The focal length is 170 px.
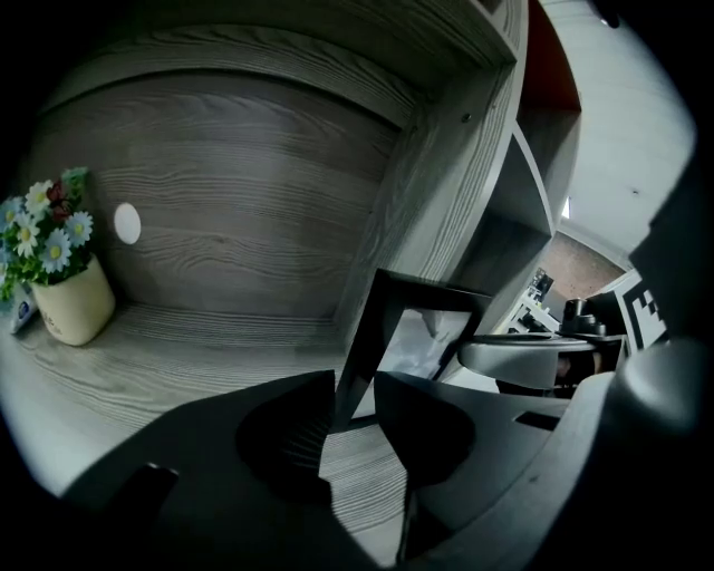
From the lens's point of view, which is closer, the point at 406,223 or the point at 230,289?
the point at 406,223

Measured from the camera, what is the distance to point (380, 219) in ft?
0.58

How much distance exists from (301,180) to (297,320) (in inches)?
7.32

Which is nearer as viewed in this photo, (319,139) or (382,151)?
(319,139)

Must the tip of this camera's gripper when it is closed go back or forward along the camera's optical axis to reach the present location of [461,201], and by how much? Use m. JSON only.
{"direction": "back", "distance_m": 0.018}

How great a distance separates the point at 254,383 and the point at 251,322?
88 millimetres

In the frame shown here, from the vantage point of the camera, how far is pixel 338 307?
0.847 ft

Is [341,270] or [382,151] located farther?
[341,270]

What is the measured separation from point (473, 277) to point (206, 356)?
453 mm

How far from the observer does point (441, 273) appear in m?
0.11

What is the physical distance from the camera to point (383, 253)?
166 mm

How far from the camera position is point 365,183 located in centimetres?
18.0

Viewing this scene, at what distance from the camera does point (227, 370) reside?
0.14 m

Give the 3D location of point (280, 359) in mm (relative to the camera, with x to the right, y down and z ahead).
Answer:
(-88, 86, 178)

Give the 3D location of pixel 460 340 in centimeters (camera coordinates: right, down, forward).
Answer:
(9.1, 4.8, 13.0)

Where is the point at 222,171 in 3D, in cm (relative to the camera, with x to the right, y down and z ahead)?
(-13.3, -11.5, 12.2)

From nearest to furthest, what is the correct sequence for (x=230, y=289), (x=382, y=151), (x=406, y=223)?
1. (x=406, y=223)
2. (x=382, y=151)
3. (x=230, y=289)

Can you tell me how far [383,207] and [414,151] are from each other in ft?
0.22

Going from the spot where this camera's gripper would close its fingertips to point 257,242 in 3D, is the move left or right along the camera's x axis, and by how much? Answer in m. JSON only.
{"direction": "left", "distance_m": 0.121}

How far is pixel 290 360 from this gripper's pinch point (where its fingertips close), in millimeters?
117

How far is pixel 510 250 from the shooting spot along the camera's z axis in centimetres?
24.4

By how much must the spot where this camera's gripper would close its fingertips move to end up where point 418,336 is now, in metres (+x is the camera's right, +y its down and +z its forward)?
(0.036, -0.018, 0.003)

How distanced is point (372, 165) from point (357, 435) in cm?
28.9

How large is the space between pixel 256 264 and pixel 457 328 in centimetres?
22.0

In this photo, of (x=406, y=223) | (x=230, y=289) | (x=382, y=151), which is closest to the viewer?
(x=406, y=223)

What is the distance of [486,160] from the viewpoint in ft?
0.24

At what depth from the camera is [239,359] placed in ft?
0.51
